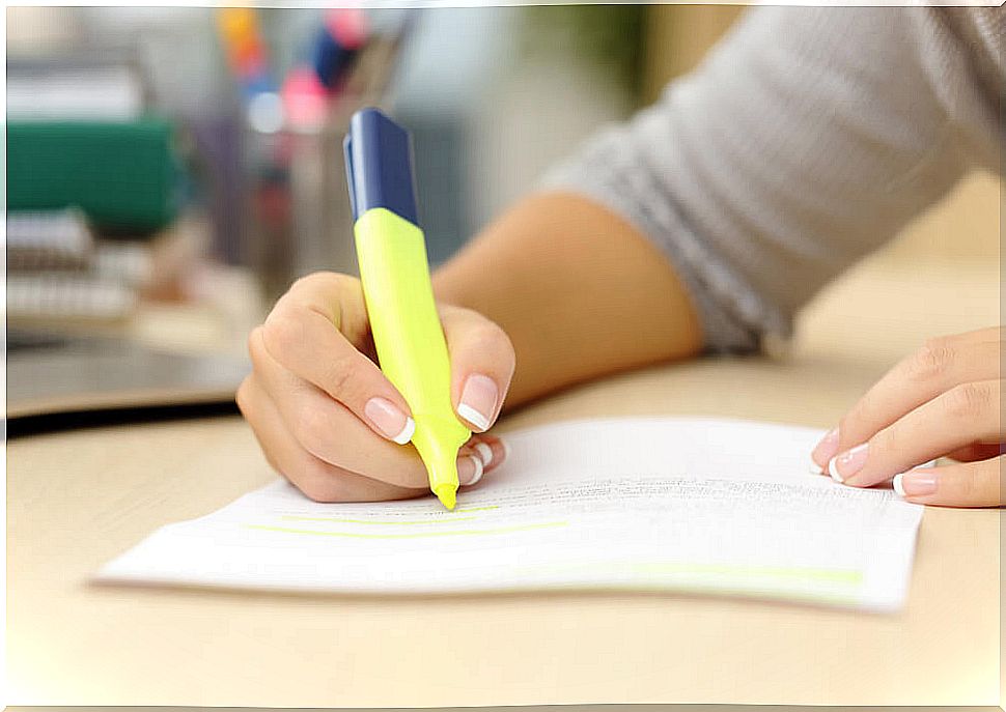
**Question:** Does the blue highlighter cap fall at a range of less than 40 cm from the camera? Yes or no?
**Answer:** no

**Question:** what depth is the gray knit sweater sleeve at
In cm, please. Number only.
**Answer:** 74.0

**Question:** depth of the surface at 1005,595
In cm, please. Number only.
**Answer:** 46.0

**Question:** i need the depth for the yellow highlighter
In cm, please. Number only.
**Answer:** 55.2

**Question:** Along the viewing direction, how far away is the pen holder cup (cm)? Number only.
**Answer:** 98.6

